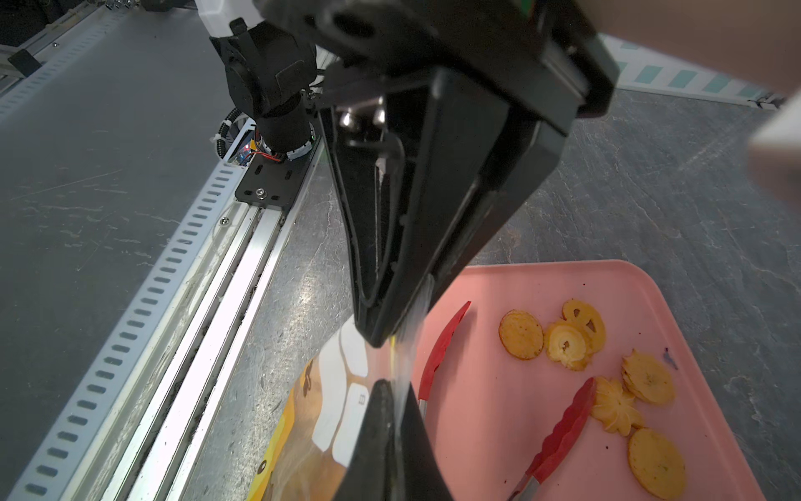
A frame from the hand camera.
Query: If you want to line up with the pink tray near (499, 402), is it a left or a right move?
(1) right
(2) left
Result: 1
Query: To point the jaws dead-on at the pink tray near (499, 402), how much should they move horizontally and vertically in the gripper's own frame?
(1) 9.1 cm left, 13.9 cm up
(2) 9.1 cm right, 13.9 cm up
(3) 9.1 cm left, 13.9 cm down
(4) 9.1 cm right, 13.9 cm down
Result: 4
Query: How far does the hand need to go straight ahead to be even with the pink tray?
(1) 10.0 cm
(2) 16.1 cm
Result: 1
